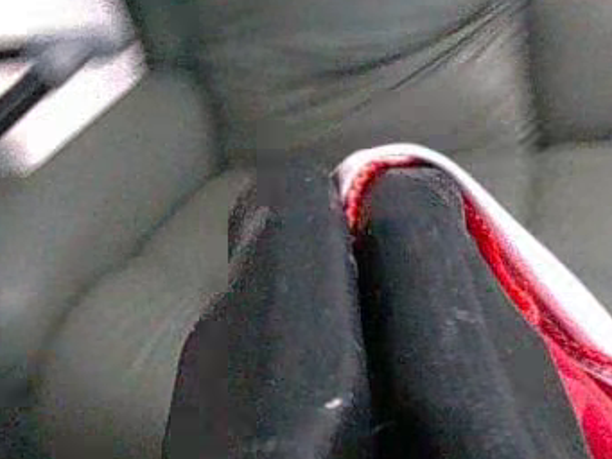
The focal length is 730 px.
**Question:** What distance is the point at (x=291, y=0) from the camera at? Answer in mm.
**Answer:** The depth is 931 millimeters.

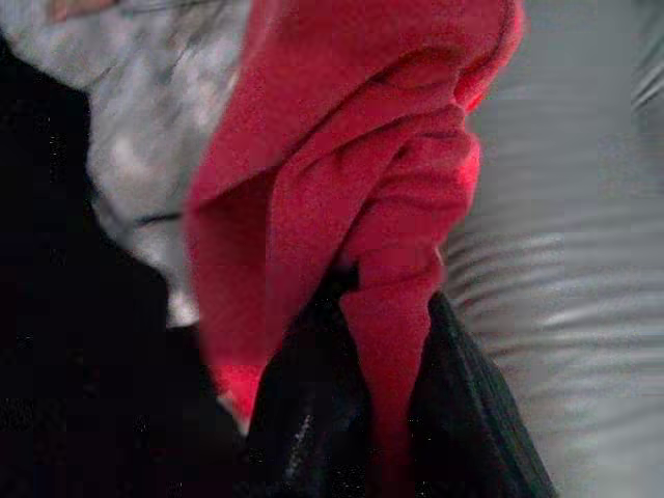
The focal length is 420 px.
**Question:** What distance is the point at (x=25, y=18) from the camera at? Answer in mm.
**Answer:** The depth is 908 millimeters.

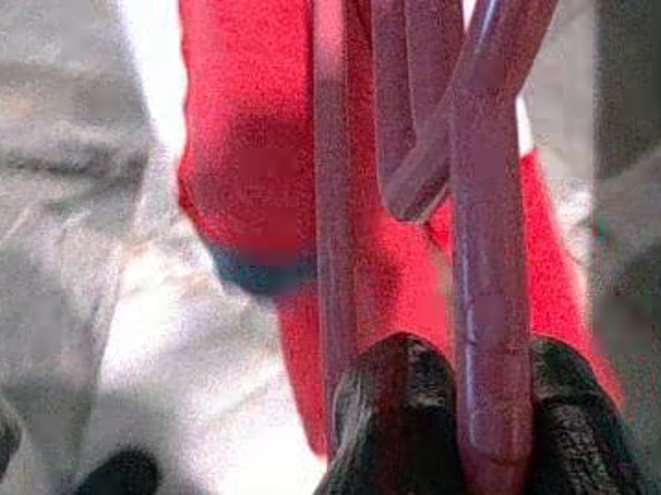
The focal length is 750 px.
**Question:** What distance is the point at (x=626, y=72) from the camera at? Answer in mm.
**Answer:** The depth is 885 millimeters.

